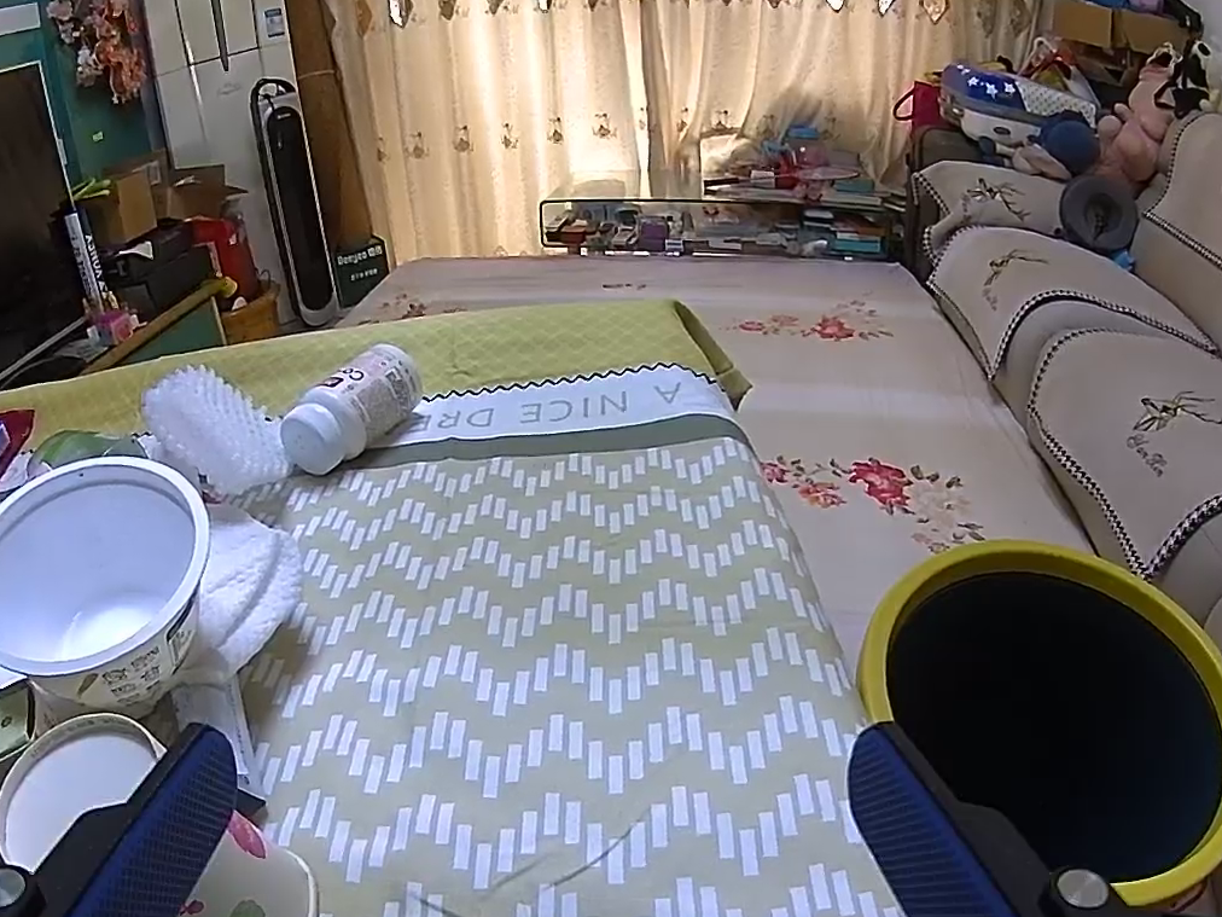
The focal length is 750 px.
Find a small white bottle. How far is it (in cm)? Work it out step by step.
Location: (368, 396)
Edges: (328, 377), (373, 440)
Span in pixels = √((373 - 328)² + (440 - 377)²) = 77 px
Physical span ≈ 4.4 cm
Depth = focal length × physical span / span in pixels = 750 × 4.4 / 77 = 42.9 cm
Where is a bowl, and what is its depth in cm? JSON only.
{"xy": [80, 576], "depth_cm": 22.9}
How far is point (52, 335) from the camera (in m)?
1.777
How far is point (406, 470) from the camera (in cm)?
40.3
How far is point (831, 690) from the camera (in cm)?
25.8
